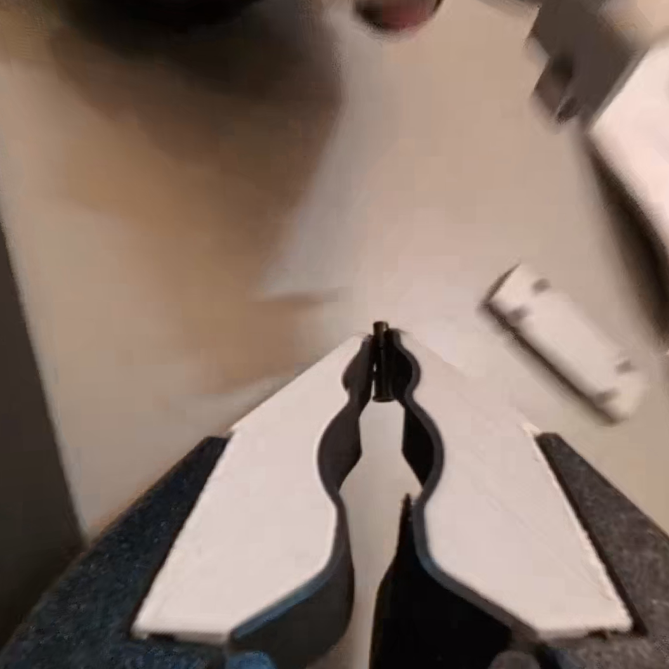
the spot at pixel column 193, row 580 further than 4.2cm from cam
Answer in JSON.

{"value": true}

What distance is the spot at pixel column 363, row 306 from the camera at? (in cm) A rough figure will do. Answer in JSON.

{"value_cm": 18}

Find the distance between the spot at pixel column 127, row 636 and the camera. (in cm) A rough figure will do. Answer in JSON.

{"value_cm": 6}

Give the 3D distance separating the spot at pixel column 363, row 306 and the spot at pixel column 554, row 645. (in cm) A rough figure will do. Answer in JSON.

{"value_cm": 14}

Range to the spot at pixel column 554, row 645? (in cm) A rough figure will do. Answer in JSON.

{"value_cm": 6}

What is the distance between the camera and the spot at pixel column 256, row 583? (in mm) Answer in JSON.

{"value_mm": 67}

